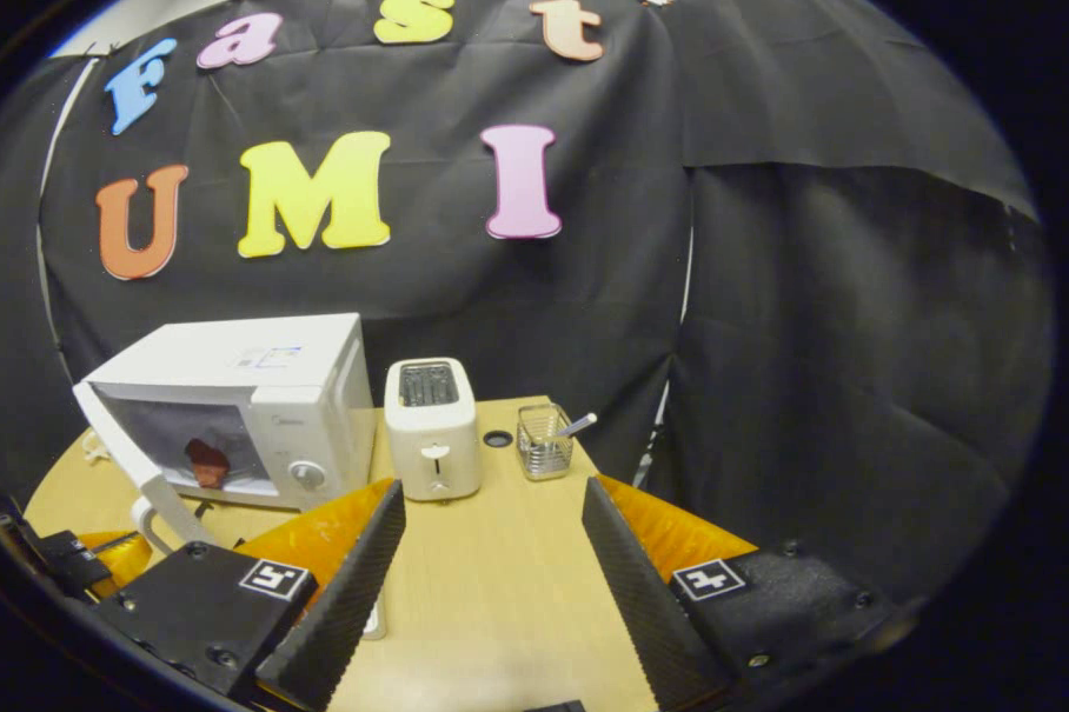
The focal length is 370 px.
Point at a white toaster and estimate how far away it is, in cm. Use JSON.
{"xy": [432, 430], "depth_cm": 45.4}
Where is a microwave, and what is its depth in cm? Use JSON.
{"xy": [254, 377], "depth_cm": 37.3}
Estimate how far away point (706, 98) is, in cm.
59.8
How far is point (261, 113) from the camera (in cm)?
61.8
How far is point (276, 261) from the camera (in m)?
0.75
